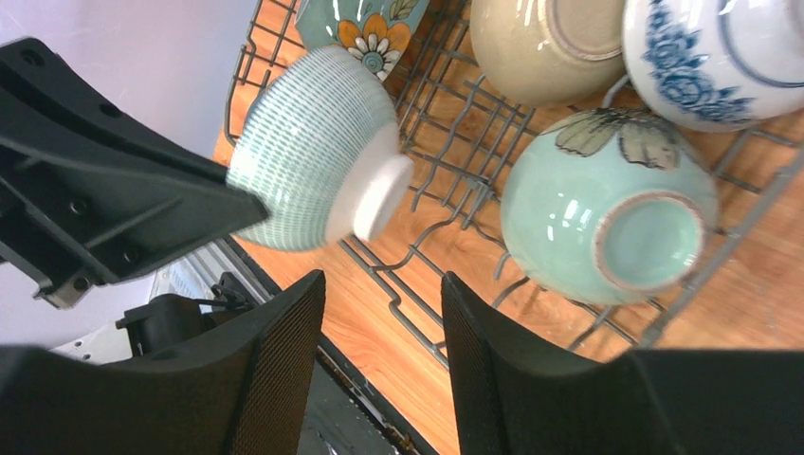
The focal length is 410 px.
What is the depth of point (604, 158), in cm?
20.0
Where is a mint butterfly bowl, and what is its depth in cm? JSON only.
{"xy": [606, 219], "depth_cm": 18.9}
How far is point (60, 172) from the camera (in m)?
0.169
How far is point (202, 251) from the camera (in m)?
0.640
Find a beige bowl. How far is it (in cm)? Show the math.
Location: (545, 43)
Opposite edges: (474, 54), (620, 54)
Span in the image = 620 − 474 = 146 px
Actual span ≈ 8.8 cm
Distance from the camera = focal length × actual span / span in the image = 410 × 8.8 / 146 = 24.7 cm
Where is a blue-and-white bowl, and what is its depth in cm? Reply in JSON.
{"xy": [711, 57], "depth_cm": 18.3}
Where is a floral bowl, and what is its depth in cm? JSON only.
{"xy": [366, 27], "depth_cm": 30.0}
